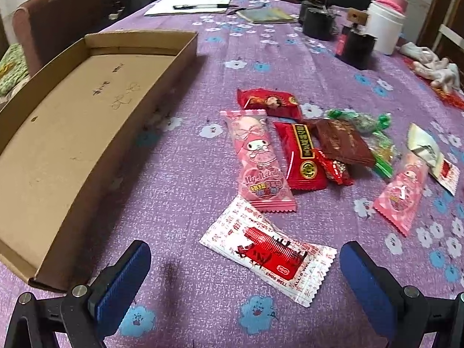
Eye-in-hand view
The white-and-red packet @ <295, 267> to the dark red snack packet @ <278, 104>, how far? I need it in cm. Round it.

14 centimeters

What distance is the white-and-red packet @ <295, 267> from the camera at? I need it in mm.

122 millimeters

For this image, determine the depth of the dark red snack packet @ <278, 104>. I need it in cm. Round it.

20 centimeters

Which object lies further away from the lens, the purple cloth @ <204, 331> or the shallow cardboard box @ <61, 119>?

the shallow cardboard box

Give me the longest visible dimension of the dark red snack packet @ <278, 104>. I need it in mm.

58 millimeters

